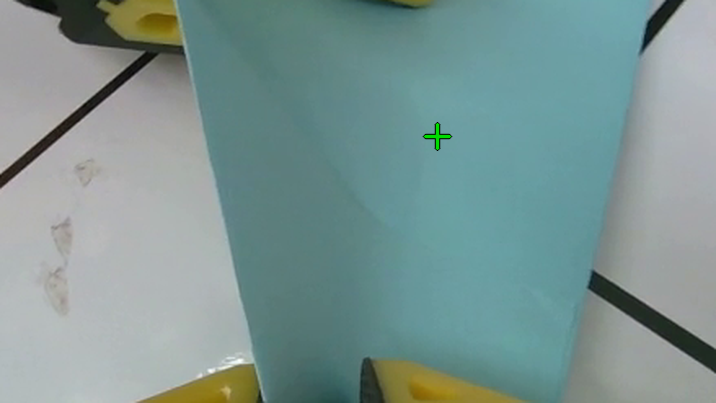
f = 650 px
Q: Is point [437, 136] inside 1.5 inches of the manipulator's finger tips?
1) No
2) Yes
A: 1
